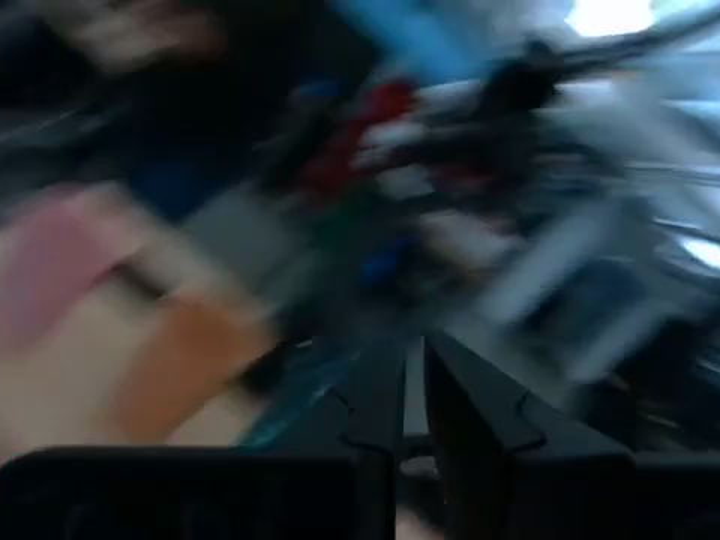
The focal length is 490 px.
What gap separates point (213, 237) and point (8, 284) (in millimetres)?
2291

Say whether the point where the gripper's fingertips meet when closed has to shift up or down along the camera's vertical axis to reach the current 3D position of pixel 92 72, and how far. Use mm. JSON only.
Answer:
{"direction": "up", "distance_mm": 881}

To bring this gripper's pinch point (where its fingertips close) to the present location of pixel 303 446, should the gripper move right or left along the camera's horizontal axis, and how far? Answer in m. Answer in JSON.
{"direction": "left", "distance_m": 0.020}

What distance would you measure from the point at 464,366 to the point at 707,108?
3.387m

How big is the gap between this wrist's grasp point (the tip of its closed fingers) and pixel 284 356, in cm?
58.2

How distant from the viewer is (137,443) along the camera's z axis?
388 mm

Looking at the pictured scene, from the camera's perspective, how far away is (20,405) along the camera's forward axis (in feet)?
1.136

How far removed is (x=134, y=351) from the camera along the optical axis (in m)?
0.459

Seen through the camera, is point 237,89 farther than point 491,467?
Yes

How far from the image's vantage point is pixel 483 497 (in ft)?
0.232

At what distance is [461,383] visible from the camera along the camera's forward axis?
80mm

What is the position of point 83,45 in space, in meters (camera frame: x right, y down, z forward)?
(-1.182, -0.959, 2.106)

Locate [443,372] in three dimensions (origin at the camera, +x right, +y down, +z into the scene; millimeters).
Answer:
(16, 19, 91)

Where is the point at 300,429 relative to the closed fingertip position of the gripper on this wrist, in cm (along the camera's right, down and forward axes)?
(-2.1, 0.1, -4.5)

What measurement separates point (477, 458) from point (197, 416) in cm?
42.7

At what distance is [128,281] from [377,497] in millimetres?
542

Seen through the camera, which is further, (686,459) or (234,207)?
(234,207)

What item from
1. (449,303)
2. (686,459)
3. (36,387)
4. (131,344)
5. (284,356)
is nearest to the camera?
(686,459)

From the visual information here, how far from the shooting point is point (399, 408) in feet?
0.235

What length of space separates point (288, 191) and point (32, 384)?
2.504 meters

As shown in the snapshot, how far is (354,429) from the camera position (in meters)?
0.063

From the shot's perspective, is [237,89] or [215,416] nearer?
[215,416]

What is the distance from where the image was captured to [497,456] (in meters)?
0.065

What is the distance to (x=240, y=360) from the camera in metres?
0.381

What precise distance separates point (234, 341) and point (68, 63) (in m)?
2.294

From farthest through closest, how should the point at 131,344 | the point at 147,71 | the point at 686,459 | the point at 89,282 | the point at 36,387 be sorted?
the point at 147,71, the point at 131,344, the point at 89,282, the point at 36,387, the point at 686,459

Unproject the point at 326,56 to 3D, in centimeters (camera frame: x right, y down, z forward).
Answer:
(-17.8, -113.8, 259.7)
